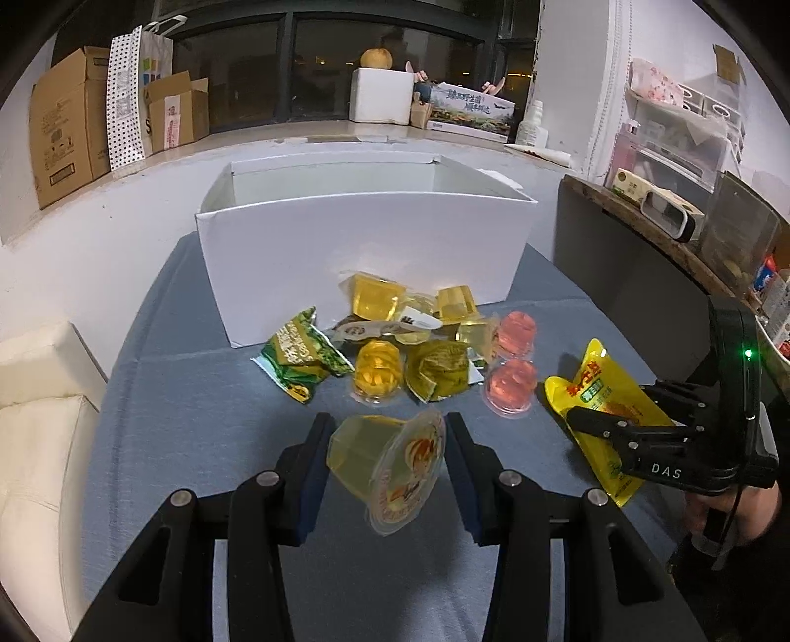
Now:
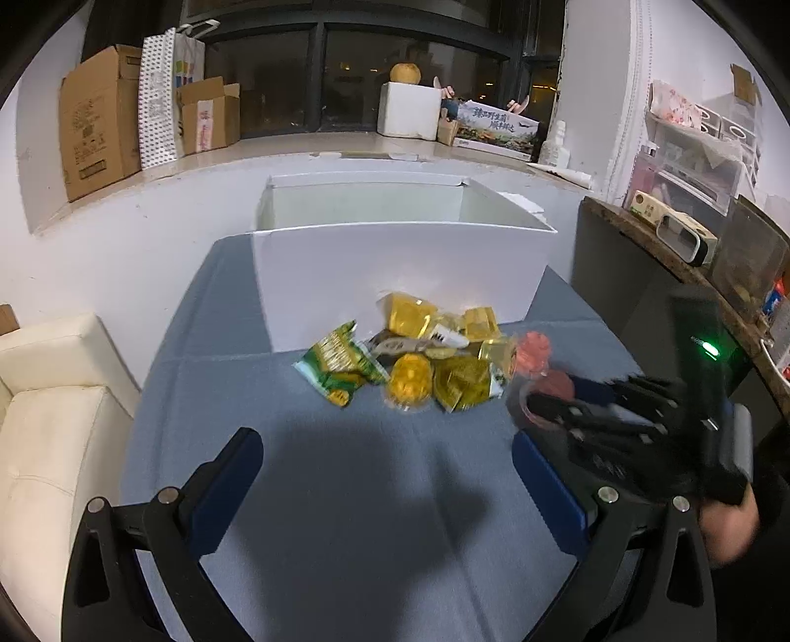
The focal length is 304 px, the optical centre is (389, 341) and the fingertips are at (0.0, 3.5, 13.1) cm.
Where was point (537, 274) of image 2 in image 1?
[517, 251]
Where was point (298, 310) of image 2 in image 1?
[254, 300]
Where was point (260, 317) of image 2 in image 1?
[217, 310]
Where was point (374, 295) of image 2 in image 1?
[336, 278]
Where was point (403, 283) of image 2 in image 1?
[367, 263]
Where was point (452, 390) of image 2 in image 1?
[425, 379]
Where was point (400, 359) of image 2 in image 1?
[365, 346]
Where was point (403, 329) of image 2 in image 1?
[368, 313]
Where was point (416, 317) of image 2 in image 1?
[382, 299]
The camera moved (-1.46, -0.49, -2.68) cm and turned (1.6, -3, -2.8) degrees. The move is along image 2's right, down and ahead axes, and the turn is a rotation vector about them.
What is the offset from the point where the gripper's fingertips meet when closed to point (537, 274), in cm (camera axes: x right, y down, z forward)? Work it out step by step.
Same point in image 1: (517, 251)
Lens distortion: too large to triangulate
Depth by eye ≈ 29.4 cm
Right of the camera ≈ 15.9 cm
Down from the camera ≈ -7.3 cm
Offset = (right, down, depth) - fingertips = (15.9, -7.3, 29.4) - (0.0, 3.5, 13.1) = (15.9, -10.8, 16.3) cm
Is that point where the fingertips would close? no
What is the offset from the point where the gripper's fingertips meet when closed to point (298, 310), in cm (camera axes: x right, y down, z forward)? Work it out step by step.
Same point in image 1: (254, 300)
Lens distortion: too large to triangulate
Depth by eye ≈ 24.4 cm
Right of the camera ≈ -7.6 cm
Down from the camera ≈ -2.6 cm
Offset = (right, down, depth) - fingertips = (-7.6, -2.6, 24.4) - (0.0, 3.5, 13.1) = (-7.6, -6.1, 11.3) cm
Is that point where the fingertips would close? no
